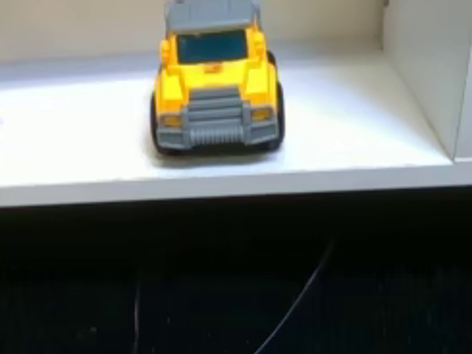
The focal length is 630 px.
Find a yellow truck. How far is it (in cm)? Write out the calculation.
Location: (216, 101)
Opposite edges: (160, 67), (275, 62)
Size in the image = √((275 - 160)² + (67 - 62)²) = 115 px
Real size ≈ 5.4 cm
Depth = focal length × real size / size in the image = 630 × 5.4 / 115 = 29.6 cm
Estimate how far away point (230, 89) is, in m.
0.278
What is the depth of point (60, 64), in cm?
46.1
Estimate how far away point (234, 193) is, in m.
0.301
